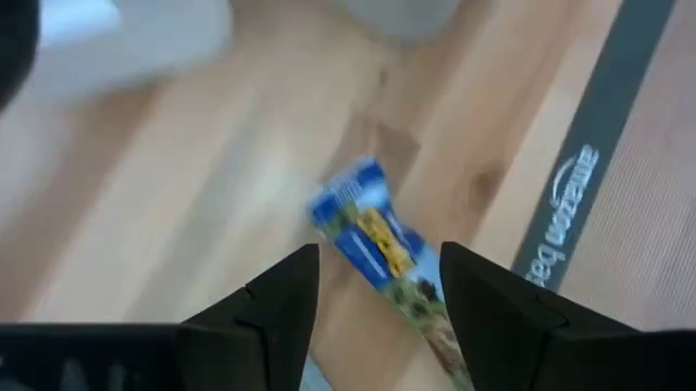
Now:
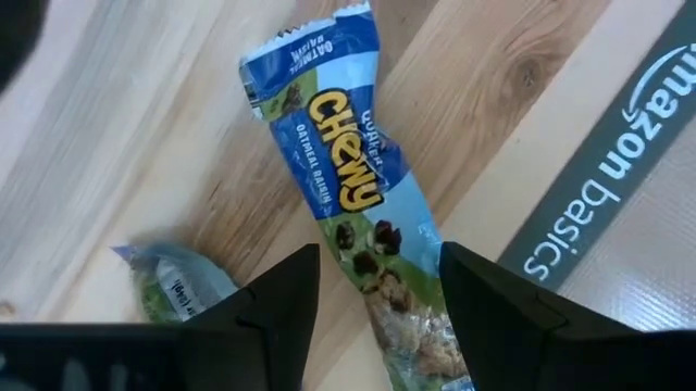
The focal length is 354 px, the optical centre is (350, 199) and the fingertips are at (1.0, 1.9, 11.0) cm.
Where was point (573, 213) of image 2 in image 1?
[536, 270]
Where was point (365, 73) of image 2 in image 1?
[384, 193]
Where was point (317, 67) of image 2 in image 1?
[355, 200]
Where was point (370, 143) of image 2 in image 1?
[398, 233]
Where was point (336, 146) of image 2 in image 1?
[379, 240]
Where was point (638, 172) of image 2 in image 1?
[572, 237]
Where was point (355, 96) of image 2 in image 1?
[381, 208]
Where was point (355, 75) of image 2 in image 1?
[378, 196]
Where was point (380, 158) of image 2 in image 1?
[406, 239]
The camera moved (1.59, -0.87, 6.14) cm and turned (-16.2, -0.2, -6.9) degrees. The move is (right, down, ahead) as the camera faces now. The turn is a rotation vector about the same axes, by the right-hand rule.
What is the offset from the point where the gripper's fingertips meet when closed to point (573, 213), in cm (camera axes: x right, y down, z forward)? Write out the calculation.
Match in image 1: (536, 270)
Lens distortion: small
Corrected for the turn = (536, 270) rotated by (16.2, 0.2, 6.9) degrees = (529, 191)
Disparity in x = 529 − 573 = -44 px
Pixels from centre = 529 − 350 = 179 px
Depth = (focal length × move right − pixels from centre × move ahead) / disparity = (354 × 1.59 − 179 × 6.14) / (-44) = (562.86 − 1099.06) / (-44) = -536.2 / (-44) = 12.2 cm
Right of the camera = (x − centre x) × depth / focal length = (573 − 350) × 12.2 / 354 = 7.7 cm
Down from the camera = (y − centre y) × depth / focal length = (213 − 199) × 12.2 / 354 = 0.5 cm
From the fingertips = (right, down, depth) − fingertips = (7.7, 0.5, 12.2) − (1.0, 1.9, 11.0) = (6.7, -1.4, 1.2) cm
Between the fingers? no
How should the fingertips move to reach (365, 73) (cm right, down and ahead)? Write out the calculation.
Match in image 1: (384, 193)
Lens distortion: small
Corrected for the turn = (384, 193) rotated by (16.2, 0.2, 6.9) degrees = (394, 94)
Disparity in x = 394 − 365 = 29 px
Pixels from centre = 394 − 350 = 44 px
Depth = (focal length × move right − pixels from centre × move ahead) / disparity = (354 × 1.59 − 44 × 6.14) / 29 = (562.86 − 270.16) / 29 = 292.7 / 29 = 10.1 cm
Right of the camera = (x − centre x) × depth / focal length = (365 − 350) × 10.1 / 354 = 0.4 cm
Down from the camera = (y − centre y) × depth / focal length = (73 − 199) × 10.1 / 354 = -3.6 cm
From the fingertips = (right, down, depth) − fingertips = (0.4, -3.6, 10.1) − (1.0, 1.9, 11.0) = (-0.6, -5.5, -0.9) cm
Between the fingers? no
